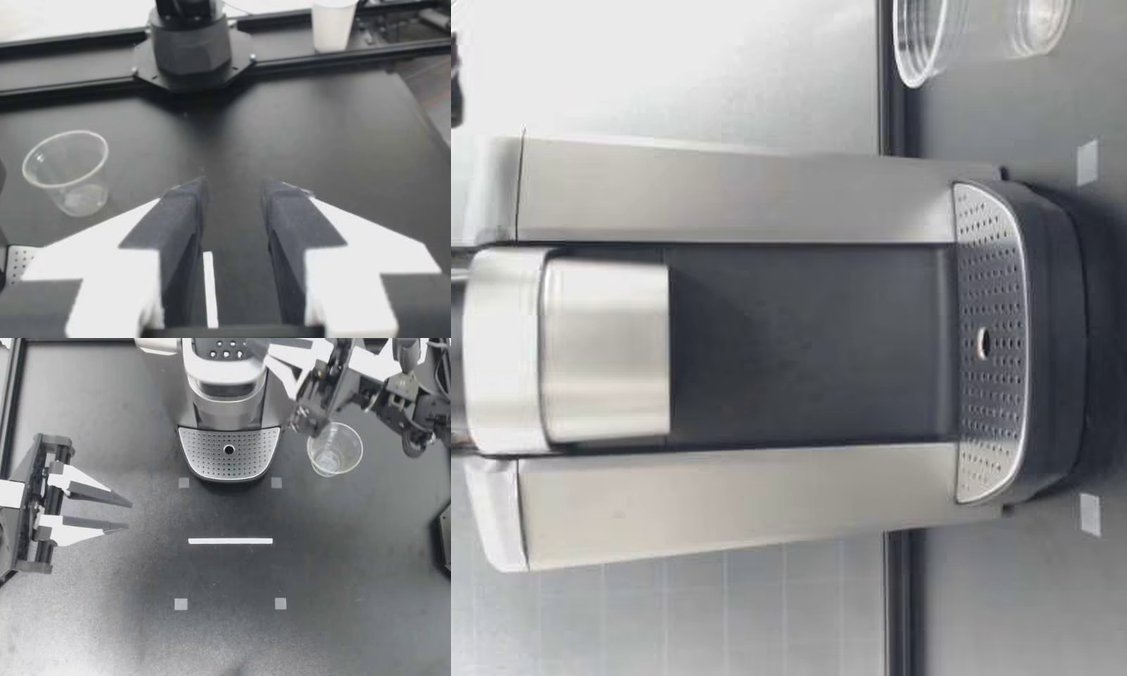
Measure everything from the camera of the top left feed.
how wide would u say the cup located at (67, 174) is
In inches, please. About 3.3 in
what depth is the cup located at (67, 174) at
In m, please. About 0.553 m
